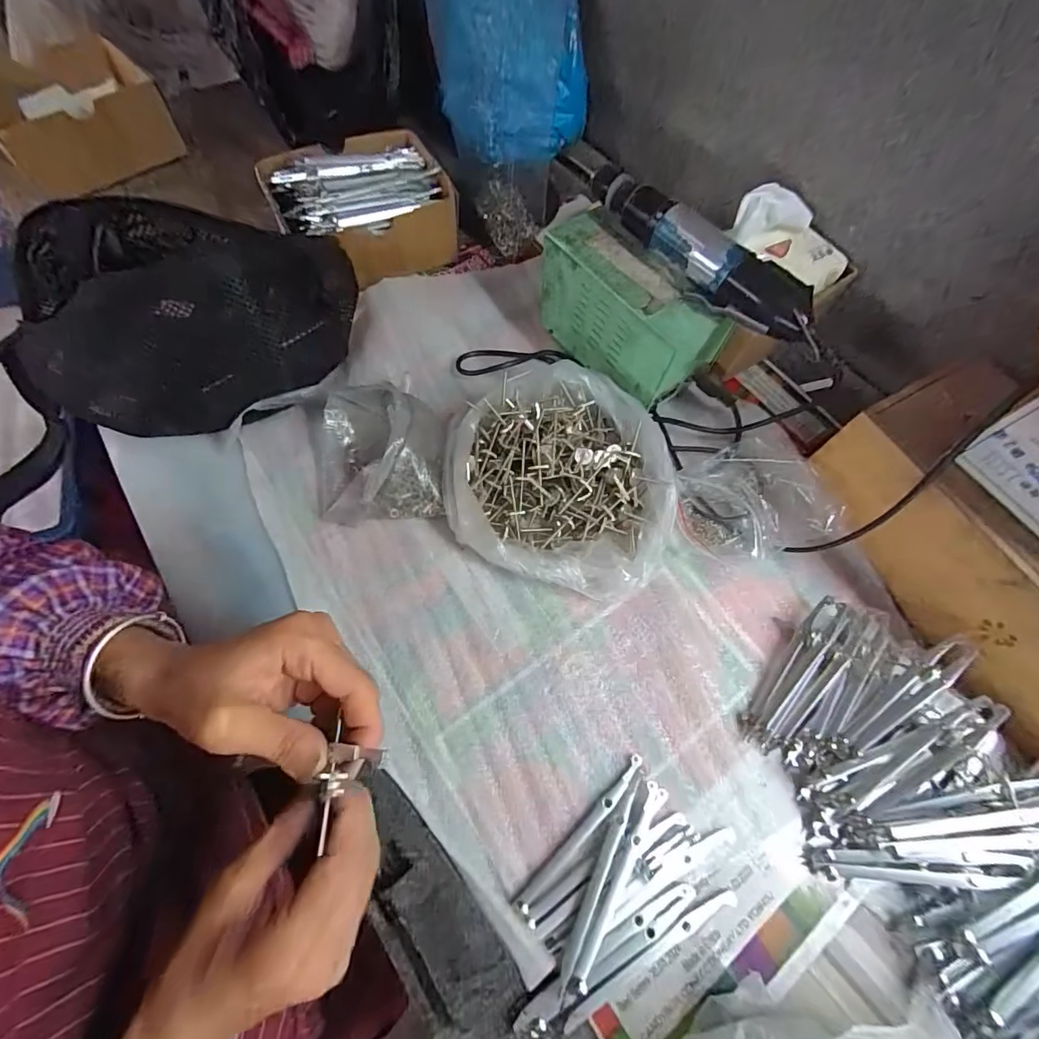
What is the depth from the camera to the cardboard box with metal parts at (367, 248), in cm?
49.7
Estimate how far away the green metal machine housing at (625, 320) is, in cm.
44.0
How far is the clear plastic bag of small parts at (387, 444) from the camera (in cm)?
40.4
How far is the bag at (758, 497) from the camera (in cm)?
40.5
